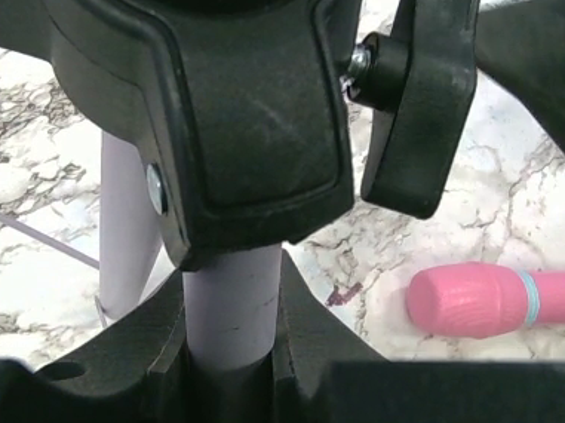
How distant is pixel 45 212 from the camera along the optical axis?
1.039 feet

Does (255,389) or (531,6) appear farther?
(531,6)

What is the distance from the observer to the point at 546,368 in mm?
34

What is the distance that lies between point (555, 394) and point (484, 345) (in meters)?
0.364

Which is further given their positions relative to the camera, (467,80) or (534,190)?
(534,190)

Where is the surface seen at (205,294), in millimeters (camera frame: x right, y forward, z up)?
(-10, 76, -11)

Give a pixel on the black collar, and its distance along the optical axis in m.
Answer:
(218, 107), 0.054 m

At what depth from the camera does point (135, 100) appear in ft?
0.202

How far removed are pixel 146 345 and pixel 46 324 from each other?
243 millimetres

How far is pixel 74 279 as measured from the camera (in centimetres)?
31.1

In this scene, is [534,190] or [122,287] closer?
[122,287]

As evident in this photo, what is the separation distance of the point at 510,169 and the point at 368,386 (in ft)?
1.387

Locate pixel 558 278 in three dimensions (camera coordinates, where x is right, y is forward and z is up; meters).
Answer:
(0.171, 0.364, -0.041)

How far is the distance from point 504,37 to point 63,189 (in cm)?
25.1

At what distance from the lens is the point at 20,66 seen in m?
0.338

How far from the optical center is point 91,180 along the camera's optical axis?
1.084 ft

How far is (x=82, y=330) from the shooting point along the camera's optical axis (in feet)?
0.999

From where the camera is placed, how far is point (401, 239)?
14.88 inches
